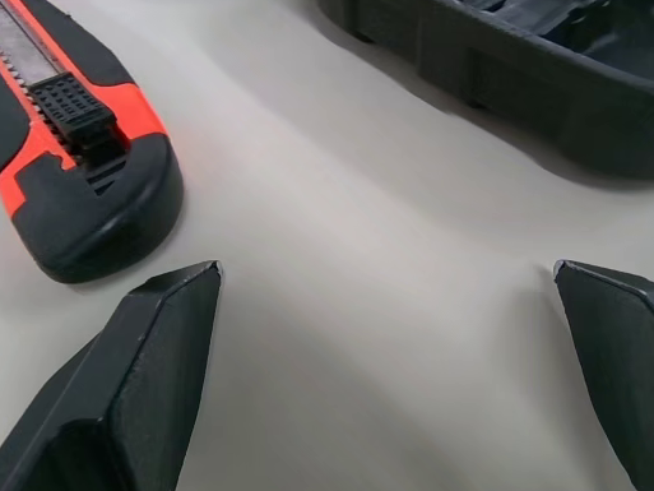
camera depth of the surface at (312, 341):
3.9 in
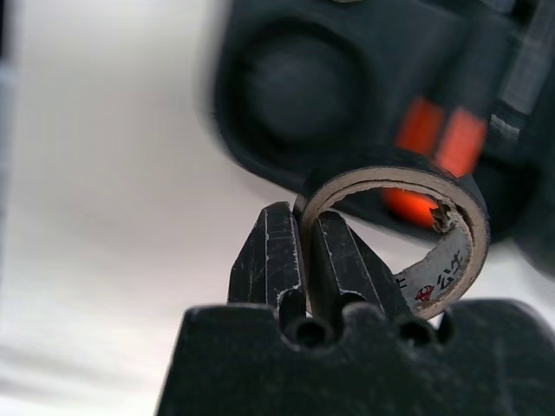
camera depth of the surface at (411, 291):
4.1 in
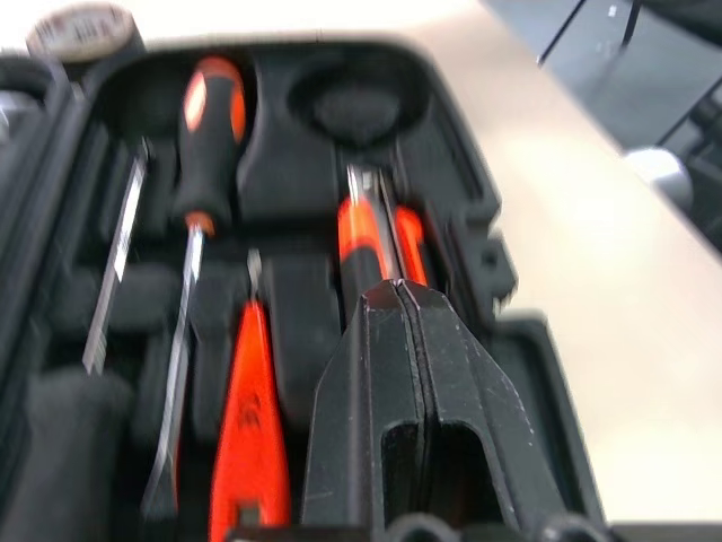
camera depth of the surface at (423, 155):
6.3 in
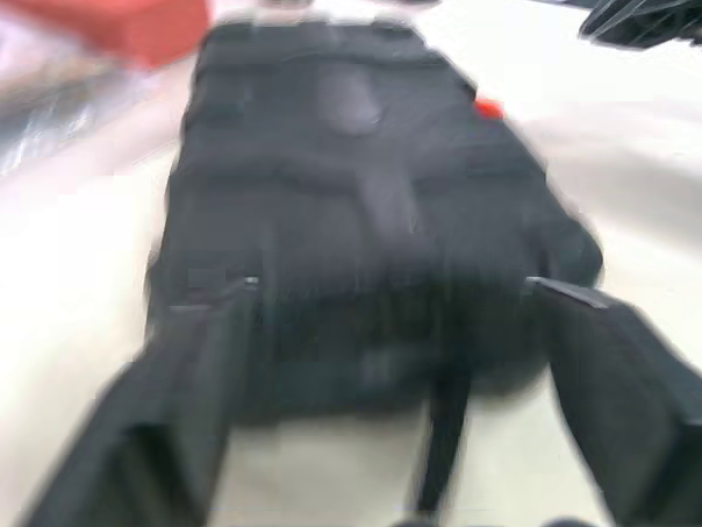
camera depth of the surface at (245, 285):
4.4 in
